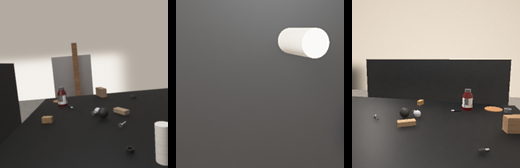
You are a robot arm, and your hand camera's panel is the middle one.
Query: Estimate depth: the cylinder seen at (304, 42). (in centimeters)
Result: Around 39.0 cm.
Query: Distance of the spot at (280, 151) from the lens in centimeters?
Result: Looks like 49.4 cm.
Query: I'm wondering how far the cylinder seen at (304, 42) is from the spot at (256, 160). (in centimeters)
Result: About 18.5 cm, straight-line.
